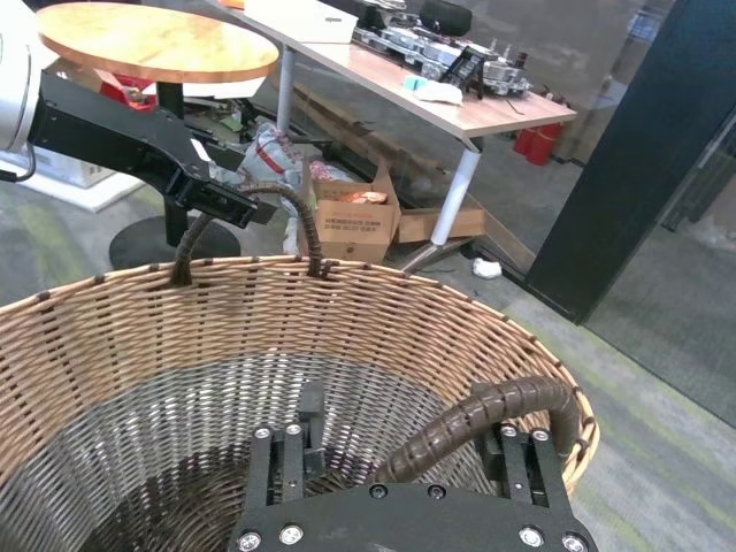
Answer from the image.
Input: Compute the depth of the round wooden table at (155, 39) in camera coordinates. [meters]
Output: About 1.13 m from the camera.
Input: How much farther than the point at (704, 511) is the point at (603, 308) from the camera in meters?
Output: The point at (603, 308) sits 0.61 m further back.
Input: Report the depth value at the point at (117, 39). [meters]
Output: That's 1.08 m.
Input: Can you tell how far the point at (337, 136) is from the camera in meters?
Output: Maybe 2.55 m.
